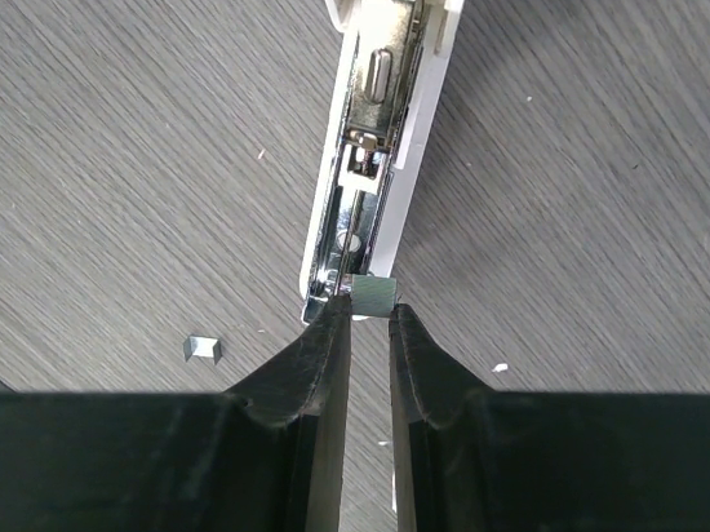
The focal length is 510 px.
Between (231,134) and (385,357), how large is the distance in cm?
9.7

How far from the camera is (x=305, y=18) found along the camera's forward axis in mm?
145

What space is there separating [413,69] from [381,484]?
0.178m

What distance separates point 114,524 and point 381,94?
106 millimetres

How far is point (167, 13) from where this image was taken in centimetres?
15.2

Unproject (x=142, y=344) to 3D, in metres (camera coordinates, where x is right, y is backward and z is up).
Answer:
(-0.087, -0.213, -0.032)

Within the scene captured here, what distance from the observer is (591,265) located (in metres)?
0.162

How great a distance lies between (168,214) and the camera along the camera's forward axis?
0.183 m

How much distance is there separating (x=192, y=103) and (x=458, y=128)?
8.5 cm

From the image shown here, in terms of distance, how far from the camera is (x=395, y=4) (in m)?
0.106

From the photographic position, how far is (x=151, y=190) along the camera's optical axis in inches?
7.09

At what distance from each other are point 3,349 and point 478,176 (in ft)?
0.712

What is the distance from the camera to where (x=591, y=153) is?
14.6 centimetres

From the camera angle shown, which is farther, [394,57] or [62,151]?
[62,151]

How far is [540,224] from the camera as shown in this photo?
0.521ft

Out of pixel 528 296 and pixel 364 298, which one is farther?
pixel 528 296

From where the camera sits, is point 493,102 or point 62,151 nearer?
point 493,102

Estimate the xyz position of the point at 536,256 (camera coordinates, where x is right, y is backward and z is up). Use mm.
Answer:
(60, -164, 3)

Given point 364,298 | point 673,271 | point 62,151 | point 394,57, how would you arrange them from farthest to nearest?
point 62,151, point 673,271, point 364,298, point 394,57

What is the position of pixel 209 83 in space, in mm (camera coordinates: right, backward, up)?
(-46, -159, 58)

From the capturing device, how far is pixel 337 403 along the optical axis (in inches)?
3.97

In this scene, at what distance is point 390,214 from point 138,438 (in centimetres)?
11.2

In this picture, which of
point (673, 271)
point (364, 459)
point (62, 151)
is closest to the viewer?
point (673, 271)
